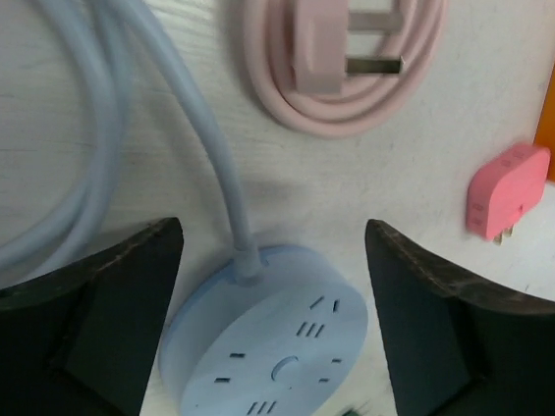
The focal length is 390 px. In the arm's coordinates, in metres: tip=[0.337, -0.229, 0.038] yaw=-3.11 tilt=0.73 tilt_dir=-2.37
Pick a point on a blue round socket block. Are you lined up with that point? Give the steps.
Blue round socket block: at (265, 347)
Where the gripper would land if lowered vertically: (246, 206)
Offset right in the image: about -0.008 m (measured parallel to the ground, though from here the point appears right of the landing spot)
Offset up in the image: about -0.054 m
Image right, in the arm's axes = (cos(yaw), sin(yaw)) = (cos(-3.11), sin(-3.11)) = (-1.000, -0.032)
Image up, in the arm's axes = (-sin(yaw), cos(yaw)) = (0.032, -1.000)
Move = offset right * image right + offset up * image up = -0.008 * (-1.000, -0.032) + (-0.054) * (0.032, -1.000) = (0.006, 0.054) m
Target = tip + move = (0.337, -0.229) + (0.006, 0.054) = (0.343, -0.175) m
Length of the move = sqrt(0.006^2 + 0.054^2) = 0.054 m
Lined up (within 0.02 m)? 0.054 >= 0.02, so no
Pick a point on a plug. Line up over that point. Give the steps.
Plug: at (507, 187)
Where the gripper would land if lowered vertically: (246, 206)
Offset right in the image: about 0.179 m
Offset up in the image: about -0.029 m (measured parallel to the ground, though from here the point appears above the landing spot)
Image right, in the arm's axes = (cos(yaw), sin(yaw)) = (cos(-3.11), sin(-3.11)) = (-1.000, -0.032)
Image up, in the arm's axes = (-sin(yaw), cos(yaw)) = (0.032, -1.000)
Move = offset right * image right + offset up * image up = 0.179 * (-1.000, -0.032) + (-0.029) * (0.032, -1.000) = (-0.180, 0.023) m
Target = tip + move = (0.337, -0.229) + (-0.180, 0.023) = (0.157, -0.206) m
Length of the move = sqrt((-0.180)^2 + 0.023^2) = 0.181 m
Already lined up (within 0.02 m)? 0.181 >= 0.02, so no
